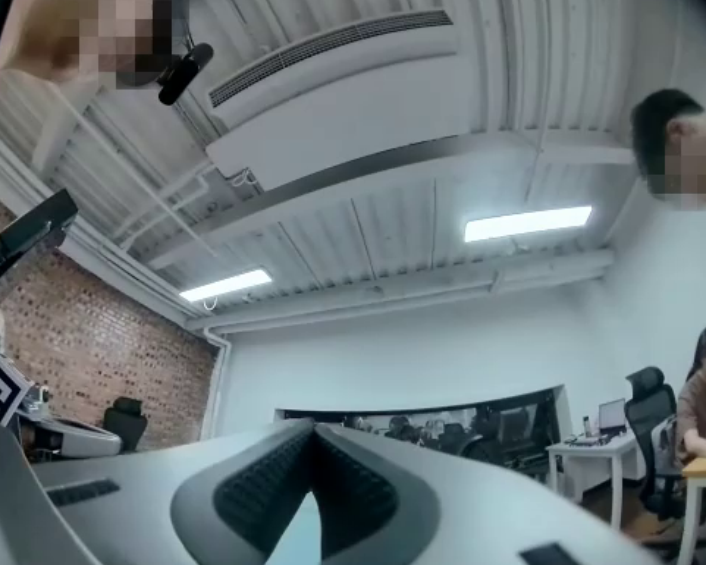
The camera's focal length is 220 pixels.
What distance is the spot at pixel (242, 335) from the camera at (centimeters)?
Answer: 318.4 centimeters or so.
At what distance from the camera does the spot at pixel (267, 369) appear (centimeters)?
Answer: 279.7 centimeters, roughly.
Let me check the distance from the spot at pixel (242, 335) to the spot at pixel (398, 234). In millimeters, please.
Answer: roughly 2742 millimeters
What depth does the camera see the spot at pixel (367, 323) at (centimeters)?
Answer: Depth: 286.0 centimeters.
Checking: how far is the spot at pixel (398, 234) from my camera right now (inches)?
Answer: Depth: 88.1 inches.
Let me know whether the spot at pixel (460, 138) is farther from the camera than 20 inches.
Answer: yes
